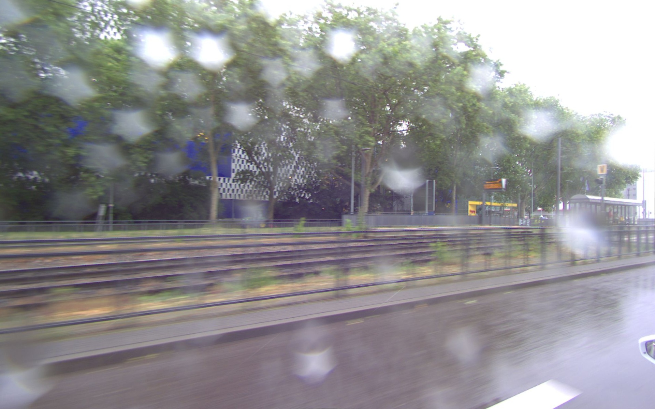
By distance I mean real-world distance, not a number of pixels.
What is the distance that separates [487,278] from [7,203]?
3302cm

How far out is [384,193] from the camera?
165 ft

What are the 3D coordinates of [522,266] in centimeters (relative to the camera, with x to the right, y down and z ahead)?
(447, 133, 780)

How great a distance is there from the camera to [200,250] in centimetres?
1246

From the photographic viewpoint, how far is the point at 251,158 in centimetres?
4443

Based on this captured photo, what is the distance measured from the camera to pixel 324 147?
27.8m

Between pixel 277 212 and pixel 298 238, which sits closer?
pixel 298 238

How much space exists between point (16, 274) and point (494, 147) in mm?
41082

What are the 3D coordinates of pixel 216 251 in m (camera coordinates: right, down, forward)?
(-4.23, 1.60, 12.54)

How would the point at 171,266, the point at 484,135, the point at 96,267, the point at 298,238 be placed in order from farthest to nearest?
the point at 484,135, the point at 298,238, the point at 171,266, the point at 96,267

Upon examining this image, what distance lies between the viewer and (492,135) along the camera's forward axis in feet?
131

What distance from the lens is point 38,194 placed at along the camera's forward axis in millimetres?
28436

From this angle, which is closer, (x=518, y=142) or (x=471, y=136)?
(x=471, y=136)

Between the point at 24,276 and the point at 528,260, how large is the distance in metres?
11.7

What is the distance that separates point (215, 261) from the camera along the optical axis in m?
10.1

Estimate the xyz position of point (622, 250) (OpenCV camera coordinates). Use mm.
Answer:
(9388, 1346, 10779)

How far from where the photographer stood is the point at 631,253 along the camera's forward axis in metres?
10.5

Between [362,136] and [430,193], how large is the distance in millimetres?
13562

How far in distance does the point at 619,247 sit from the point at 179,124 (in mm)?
22255

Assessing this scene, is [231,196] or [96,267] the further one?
[231,196]

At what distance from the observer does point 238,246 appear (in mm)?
13310

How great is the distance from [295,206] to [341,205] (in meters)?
7.75

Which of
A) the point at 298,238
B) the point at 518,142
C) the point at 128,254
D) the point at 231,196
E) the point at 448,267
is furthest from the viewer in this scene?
the point at 231,196
